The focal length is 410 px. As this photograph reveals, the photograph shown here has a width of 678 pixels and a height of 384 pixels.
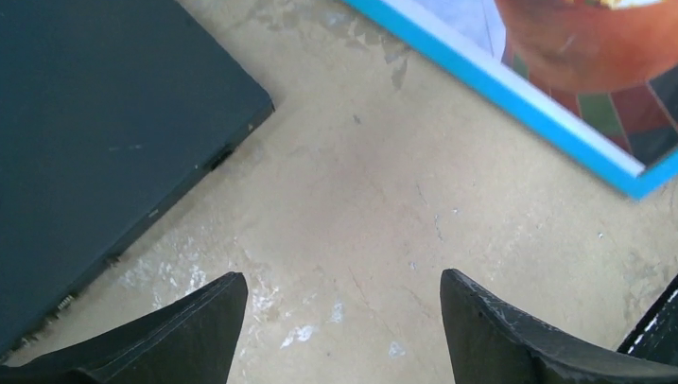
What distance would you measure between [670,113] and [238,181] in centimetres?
40.1

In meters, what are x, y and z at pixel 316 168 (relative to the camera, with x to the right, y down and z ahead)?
(-0.022, -0.023, 0.407)

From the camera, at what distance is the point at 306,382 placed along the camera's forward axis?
38.4 cm

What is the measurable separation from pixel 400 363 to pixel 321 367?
77 millimetres

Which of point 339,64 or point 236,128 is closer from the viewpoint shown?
point 236,128

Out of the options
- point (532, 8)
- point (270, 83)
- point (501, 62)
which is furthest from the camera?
point (270, 83)

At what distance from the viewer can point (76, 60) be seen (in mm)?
360

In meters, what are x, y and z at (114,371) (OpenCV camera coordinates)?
(-0.038, 0.030, 0.070)

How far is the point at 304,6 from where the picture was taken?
0.423 m

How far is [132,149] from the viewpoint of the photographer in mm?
354

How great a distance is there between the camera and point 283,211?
400mm

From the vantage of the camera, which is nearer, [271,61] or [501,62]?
[501,62]

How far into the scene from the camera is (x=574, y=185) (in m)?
0.422

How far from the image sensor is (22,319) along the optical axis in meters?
0.335

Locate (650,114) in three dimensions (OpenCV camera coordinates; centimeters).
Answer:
(28.4, -7.1, 35.4)

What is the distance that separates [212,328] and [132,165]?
283mm

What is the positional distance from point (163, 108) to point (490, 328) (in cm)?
34.2

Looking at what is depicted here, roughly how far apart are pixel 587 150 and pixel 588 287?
5.69 inches

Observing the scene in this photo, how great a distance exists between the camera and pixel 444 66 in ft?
1.349

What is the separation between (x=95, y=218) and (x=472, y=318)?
13.28 inches

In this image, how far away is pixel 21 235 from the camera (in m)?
0.341

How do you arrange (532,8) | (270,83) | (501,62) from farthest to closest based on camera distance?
(270,83) > (501,62) > (532,8)
